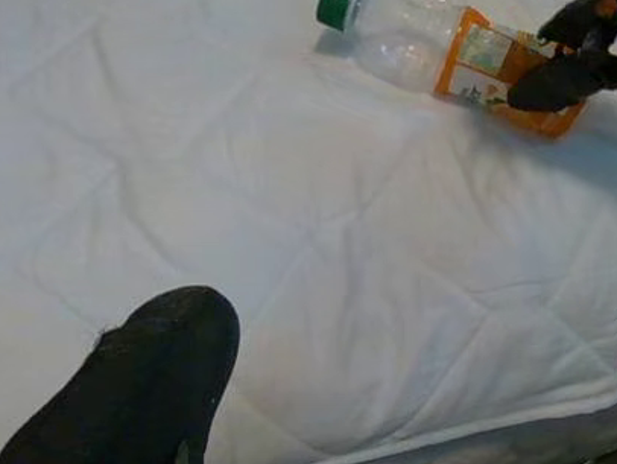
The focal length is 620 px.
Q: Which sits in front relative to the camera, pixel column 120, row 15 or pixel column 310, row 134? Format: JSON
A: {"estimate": "pixel column 310, row 134"}
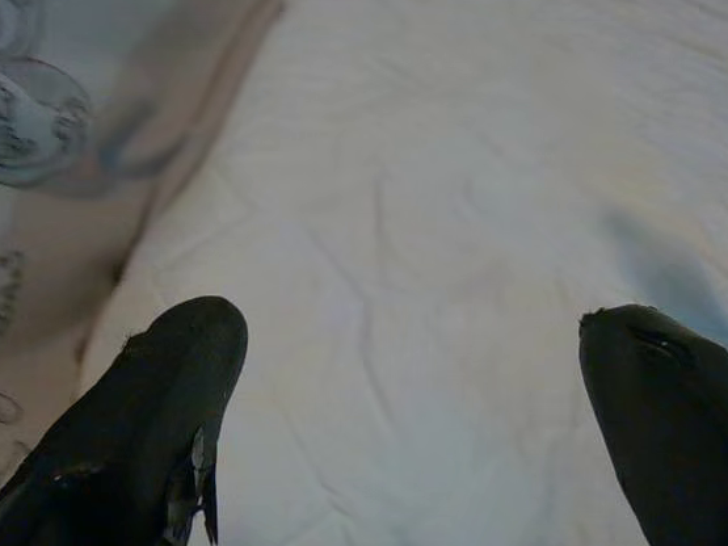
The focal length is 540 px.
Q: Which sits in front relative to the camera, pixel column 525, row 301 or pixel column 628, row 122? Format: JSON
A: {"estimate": "pixel column 525, row 301"}
